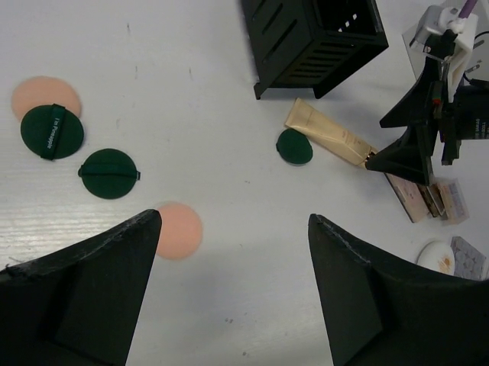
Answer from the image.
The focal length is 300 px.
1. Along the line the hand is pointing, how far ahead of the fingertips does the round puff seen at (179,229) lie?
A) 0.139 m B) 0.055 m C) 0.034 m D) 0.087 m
D)
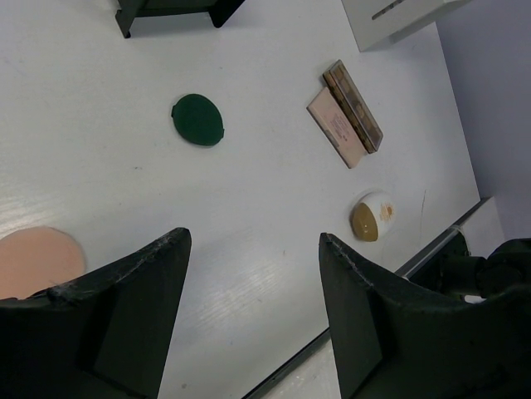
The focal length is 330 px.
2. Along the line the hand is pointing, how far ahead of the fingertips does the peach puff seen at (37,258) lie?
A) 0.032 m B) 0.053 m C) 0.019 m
A)
